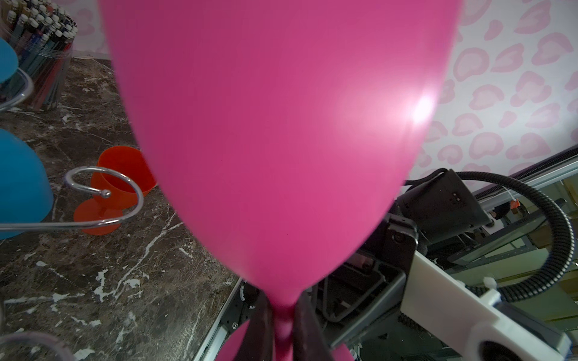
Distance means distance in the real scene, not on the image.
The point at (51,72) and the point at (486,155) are 1014 millimetres apart.
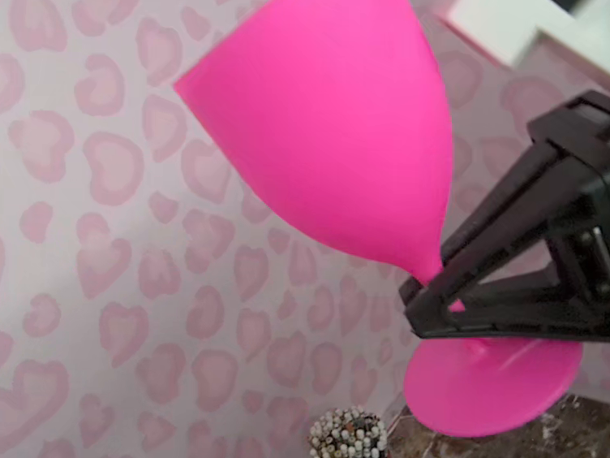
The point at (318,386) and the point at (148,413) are 269 millimetres apart.
